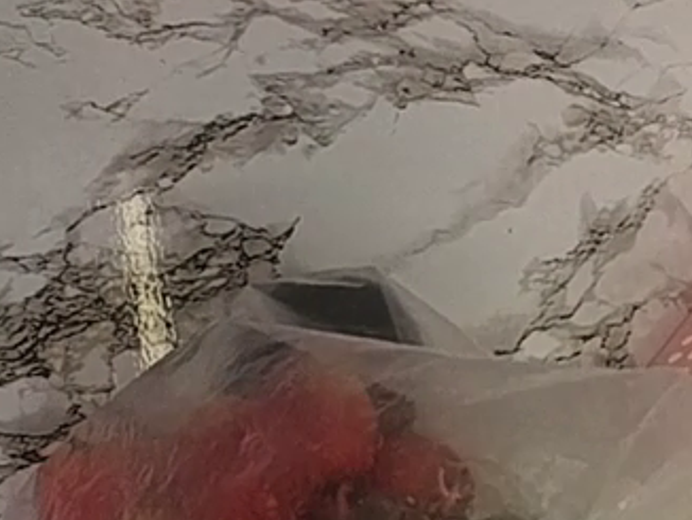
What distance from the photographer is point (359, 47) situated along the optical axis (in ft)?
1.144

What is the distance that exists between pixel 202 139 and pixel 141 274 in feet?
0.215

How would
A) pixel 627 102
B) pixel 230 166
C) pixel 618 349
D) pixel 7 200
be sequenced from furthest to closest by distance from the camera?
pixel 627 102, pixel 618 349, pixel 230 166, pixel 7 200

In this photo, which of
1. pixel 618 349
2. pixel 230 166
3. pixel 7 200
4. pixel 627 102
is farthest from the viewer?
pixel 627 102

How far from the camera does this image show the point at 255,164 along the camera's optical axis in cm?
31.8

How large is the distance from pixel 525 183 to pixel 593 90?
0.085 meters

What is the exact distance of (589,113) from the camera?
1.286 ft

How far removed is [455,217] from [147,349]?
0.517 feet

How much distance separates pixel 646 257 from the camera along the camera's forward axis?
0.385 m

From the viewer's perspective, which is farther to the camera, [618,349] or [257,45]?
[618,349]

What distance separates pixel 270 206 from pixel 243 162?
0.077 ft

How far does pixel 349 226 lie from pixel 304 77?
0.075 meters

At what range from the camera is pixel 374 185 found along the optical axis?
13.22 inches

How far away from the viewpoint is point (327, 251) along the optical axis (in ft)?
1.052

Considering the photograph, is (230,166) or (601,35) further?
(601,35)

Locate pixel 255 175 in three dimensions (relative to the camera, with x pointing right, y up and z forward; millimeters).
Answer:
(-40, 38, 318)

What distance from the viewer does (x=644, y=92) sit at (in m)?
0.412

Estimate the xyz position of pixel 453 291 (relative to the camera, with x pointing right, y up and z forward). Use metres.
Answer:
(0.051, -0.015, 0.338)

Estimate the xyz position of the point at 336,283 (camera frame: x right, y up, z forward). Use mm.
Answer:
(-4, -10, 319)

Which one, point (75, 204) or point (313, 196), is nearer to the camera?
point (75, 204)

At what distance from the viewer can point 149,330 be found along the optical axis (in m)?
0.288

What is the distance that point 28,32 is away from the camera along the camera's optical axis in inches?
11.61

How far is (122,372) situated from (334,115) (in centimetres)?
15.0
